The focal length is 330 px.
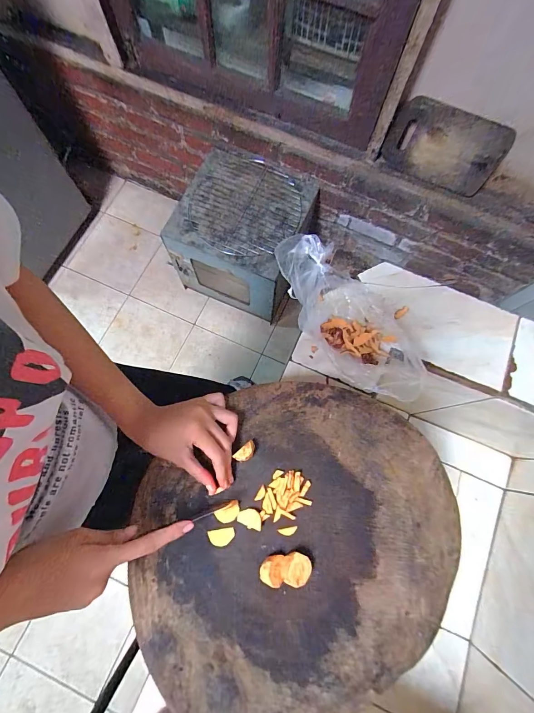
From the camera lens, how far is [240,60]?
92.0cm

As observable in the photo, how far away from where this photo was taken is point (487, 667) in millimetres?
584

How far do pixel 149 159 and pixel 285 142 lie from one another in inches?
23.63

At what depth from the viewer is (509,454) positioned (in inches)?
28.63

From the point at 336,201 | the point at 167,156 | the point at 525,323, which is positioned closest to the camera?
the point at 525,323

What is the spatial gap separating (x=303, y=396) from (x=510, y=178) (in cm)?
97.0

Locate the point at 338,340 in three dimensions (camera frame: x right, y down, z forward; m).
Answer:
(0.101, -0.023, 0.464)

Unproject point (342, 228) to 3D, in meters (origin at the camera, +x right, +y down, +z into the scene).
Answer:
(0.286, -0.483, 1.239)

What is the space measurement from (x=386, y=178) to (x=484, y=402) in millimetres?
774

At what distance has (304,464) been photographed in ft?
1.27

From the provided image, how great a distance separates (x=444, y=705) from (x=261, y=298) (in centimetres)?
107.0

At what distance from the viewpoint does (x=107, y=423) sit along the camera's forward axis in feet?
1.23

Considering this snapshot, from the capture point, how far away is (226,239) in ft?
3.34

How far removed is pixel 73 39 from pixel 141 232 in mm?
617

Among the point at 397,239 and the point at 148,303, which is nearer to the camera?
the point at 397,239

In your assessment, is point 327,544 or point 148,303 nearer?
point 327,544

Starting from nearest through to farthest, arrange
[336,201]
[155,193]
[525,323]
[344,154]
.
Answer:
[525,323] → [344,154] → [336,201] → [155,193]

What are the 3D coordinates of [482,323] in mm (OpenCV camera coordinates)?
(333, -50, 507)

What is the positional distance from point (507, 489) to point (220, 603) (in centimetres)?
67.8

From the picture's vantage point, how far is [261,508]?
14.53 inches

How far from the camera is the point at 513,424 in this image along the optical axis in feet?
1.80

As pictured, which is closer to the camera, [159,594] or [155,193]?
[159,594]

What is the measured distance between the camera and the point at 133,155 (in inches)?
52.08
